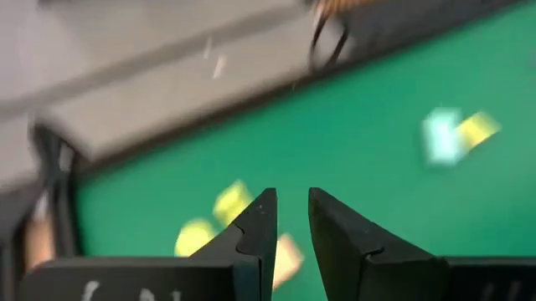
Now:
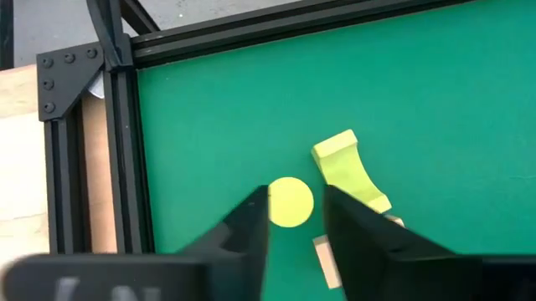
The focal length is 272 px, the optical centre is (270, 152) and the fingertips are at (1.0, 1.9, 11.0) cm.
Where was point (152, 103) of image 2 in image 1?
[89, 207]
